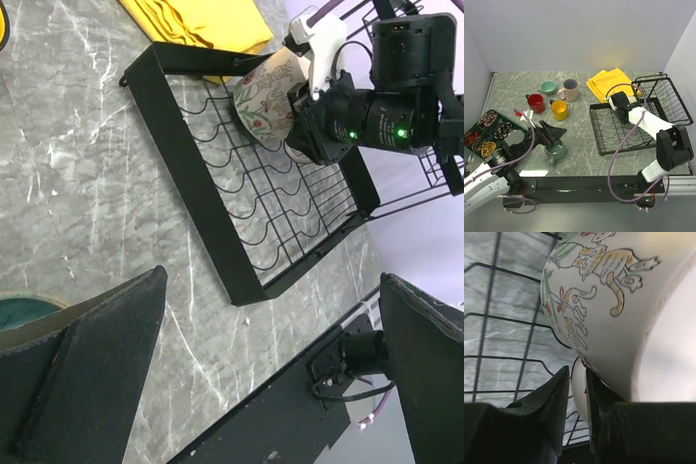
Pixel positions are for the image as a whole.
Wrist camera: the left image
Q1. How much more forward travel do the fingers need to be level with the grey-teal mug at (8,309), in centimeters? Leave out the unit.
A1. 1.9

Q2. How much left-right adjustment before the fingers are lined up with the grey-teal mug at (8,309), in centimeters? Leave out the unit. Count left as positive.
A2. +15.3

